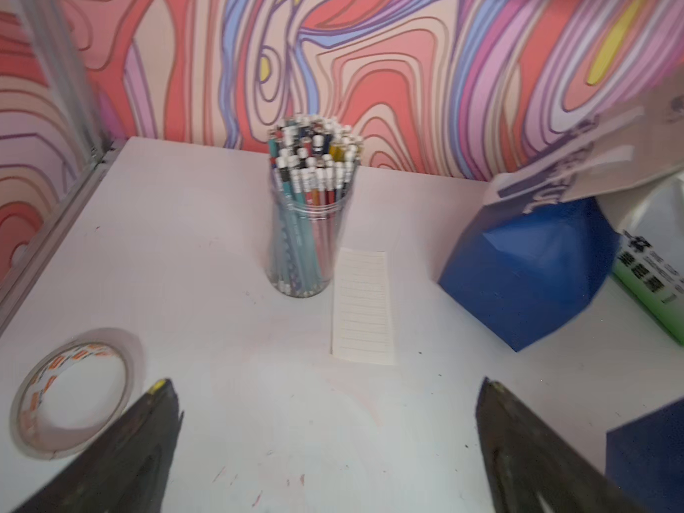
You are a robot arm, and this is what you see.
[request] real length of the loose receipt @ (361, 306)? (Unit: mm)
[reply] 136 mm
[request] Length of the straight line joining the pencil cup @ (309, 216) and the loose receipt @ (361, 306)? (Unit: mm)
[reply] 158 mm
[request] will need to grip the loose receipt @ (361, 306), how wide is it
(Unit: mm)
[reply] 73 mm
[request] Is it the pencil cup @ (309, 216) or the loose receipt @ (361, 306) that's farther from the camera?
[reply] the loose receipt
